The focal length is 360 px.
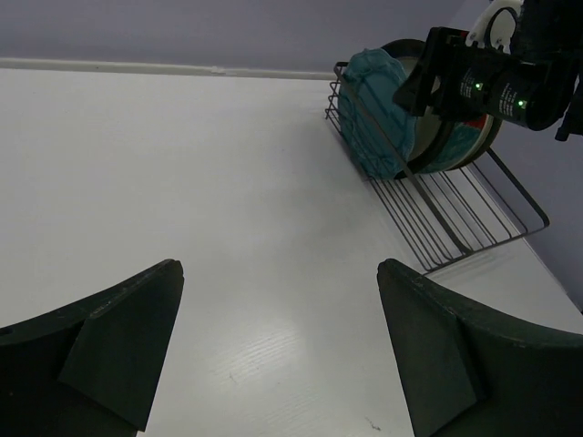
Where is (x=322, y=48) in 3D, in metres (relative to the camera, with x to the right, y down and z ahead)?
(0.063, -0.379, 0.767)

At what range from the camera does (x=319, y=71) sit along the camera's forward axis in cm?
81.7

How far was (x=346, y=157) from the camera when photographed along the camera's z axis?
663 millimetres

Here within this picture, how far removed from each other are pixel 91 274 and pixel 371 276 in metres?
0.37

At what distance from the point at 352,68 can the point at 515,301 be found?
49.0cm

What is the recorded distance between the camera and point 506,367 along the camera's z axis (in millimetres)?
62

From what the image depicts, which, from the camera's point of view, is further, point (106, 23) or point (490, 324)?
point (106, 23)

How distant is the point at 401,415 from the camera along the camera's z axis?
1.413 feet

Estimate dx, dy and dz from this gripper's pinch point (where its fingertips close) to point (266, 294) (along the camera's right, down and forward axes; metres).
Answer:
(-0.029, 0.073, 0.302)

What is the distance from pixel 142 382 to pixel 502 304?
2.104 ft

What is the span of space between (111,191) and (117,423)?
41.1 centimetres

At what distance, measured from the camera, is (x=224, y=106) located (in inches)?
24.38

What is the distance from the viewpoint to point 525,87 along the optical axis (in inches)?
13.23

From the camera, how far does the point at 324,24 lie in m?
0.72

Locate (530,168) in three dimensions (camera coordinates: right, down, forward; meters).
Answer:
(0.514, -0.119, 0.766)

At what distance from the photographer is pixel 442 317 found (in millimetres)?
88

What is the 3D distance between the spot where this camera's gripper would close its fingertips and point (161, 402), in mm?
283

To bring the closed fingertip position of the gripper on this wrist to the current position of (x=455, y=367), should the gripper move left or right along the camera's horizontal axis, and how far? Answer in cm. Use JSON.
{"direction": "right", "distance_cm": 4.3}

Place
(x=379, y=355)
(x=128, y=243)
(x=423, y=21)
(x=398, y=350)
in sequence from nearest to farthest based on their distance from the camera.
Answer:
1. (x=398, y=350)
2. (x=128, y=243)
3. (x=379, y=355)
4. (x=423, y=21)

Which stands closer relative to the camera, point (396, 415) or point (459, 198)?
point (396, 415)

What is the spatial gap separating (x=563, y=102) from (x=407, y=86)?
0.586ft

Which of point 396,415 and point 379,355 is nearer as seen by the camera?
point 396,415

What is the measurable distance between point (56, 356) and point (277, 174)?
0.52 m

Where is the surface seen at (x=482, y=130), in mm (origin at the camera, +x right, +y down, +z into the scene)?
(303, -150, 568)

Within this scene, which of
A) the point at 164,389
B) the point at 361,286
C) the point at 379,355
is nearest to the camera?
the point at 164,389

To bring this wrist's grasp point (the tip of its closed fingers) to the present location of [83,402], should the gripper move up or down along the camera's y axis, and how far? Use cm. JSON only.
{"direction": "down", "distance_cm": 2.4}

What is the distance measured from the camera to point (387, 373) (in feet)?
1.49
